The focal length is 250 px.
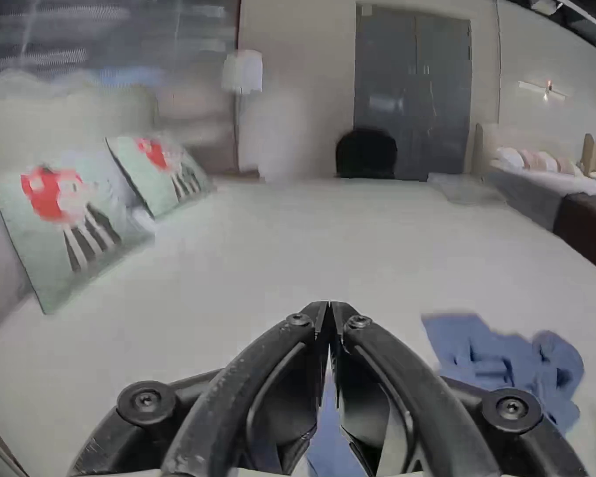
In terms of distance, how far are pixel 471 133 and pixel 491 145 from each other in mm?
314

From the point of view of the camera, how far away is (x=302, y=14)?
1993mm

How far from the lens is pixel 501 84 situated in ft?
6.25

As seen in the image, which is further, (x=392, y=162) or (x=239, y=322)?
(x=392, y=162)

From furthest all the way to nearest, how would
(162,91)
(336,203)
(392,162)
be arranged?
(392,162) → (162,91) → (336,203)

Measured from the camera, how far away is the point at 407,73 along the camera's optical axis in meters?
2.13

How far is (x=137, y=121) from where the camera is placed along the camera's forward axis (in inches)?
44.05

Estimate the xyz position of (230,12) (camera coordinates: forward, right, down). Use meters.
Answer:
(1.906, -0.874, -2.401)

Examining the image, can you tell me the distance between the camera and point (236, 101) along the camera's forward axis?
8.183 ft

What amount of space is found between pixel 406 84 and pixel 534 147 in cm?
185.8

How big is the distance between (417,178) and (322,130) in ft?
4.15

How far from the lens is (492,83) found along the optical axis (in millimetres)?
1948

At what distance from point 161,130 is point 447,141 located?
2902 mm

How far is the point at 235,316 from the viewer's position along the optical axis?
438 mm

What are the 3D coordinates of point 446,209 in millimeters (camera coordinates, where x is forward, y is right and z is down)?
(863, 584, -101)

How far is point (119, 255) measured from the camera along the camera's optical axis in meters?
0.58

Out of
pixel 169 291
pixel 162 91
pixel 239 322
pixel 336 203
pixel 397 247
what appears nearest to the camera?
pixel 239 322

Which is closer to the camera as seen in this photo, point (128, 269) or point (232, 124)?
point (128, 269)

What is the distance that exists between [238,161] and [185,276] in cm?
244.4

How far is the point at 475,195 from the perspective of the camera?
91.5cm

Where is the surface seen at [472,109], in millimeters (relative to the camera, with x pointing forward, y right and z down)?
(2166, 2040, -1485)

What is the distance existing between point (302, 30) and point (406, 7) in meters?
1.25

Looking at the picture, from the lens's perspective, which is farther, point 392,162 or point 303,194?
point 392,162
